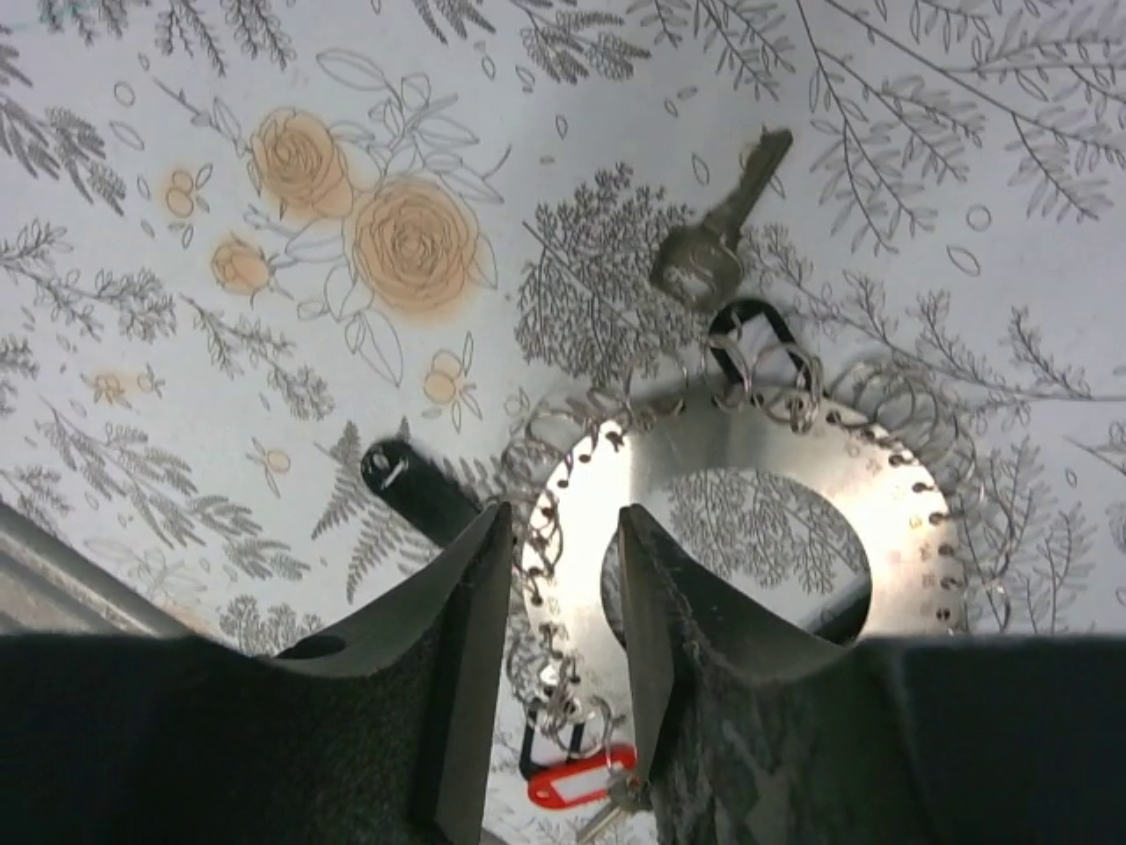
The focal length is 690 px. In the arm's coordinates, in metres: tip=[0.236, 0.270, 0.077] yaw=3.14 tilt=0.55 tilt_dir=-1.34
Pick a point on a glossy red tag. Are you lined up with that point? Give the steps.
Glossy red tag: pixel (581, 780)
Going straight down, the gripper lands at: (600, 415)
Offset right in the picture: about -0.006 m
Offset up in the picture: about -0.153 m
Picture right, in the arm's axes = (cos(yaw), sin(yaw)) = (cos(3.14), sin(3.14)) = (-1.000, 0.002)
Picture up, in the arm's axes = (-sin(yaw), cos(yaw)) = (-0.002, -1.000)
Move = offset right * picture right + offset up * picture up = -0.006 * (-1.000, 0.002) + (-0.153) * (-0.002, -1.000) = (0.006, 0.153) m
Target = tip + move = (0.236, 0.270) + (0.006, 0.153) = (0.242, 0.423) m
Distance to move = sqrt(0.006^2 + 0.153^2) = 0.153 m
Lined up (within 0.02 m)? 0.153 >= 0.02, so no
